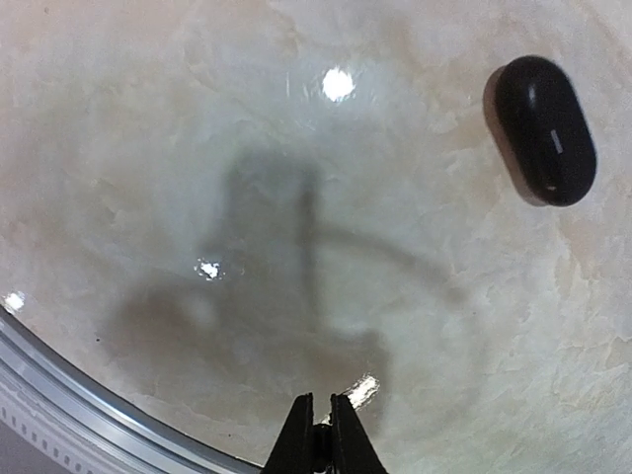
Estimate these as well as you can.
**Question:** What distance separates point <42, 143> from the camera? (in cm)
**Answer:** 11.9

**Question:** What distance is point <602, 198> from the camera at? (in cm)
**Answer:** 13.6

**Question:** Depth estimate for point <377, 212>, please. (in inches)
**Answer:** 5.3

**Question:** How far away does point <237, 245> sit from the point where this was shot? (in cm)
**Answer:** 13.6

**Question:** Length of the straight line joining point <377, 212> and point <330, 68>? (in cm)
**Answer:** 6.0

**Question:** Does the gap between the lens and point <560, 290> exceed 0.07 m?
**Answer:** Yes.

